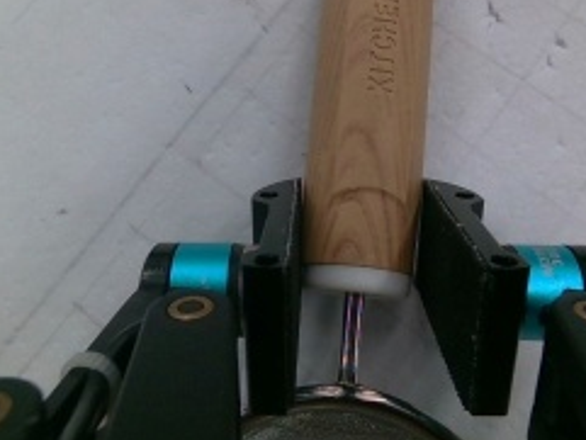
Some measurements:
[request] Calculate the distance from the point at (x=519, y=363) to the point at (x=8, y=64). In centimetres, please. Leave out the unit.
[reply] 12.8
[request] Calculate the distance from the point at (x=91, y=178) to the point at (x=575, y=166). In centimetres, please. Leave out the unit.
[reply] 10.6
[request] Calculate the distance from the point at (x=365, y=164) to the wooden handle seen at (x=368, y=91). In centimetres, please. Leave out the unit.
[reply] 1.3
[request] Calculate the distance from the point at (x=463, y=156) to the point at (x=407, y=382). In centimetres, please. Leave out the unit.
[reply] 4.9
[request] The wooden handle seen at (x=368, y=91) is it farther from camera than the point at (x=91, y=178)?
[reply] Nope
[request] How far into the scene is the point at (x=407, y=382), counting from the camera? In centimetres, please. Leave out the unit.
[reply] 10.7
